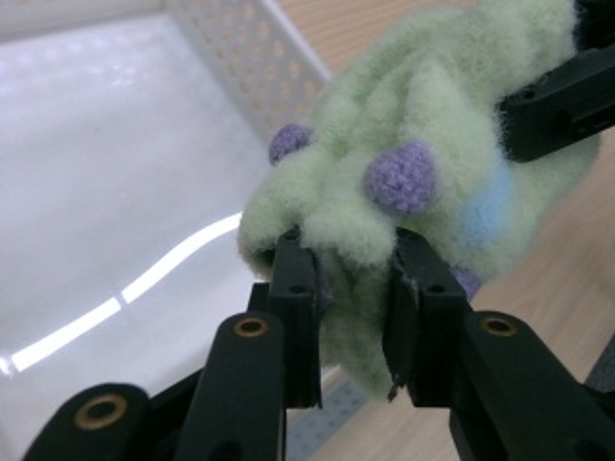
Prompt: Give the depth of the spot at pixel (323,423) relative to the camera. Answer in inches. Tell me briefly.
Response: That's 8.8 inches.

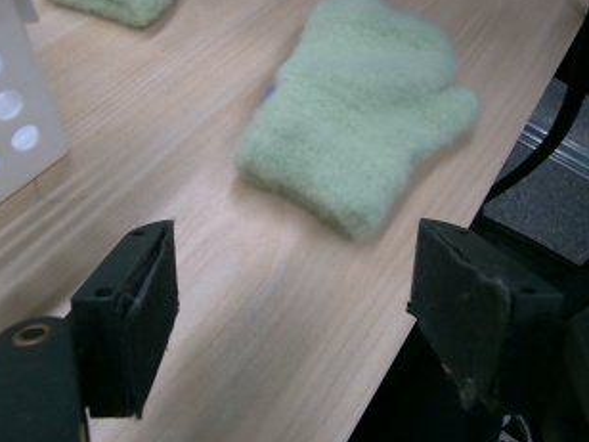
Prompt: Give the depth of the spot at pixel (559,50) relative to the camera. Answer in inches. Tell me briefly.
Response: That's 9.5 inches.

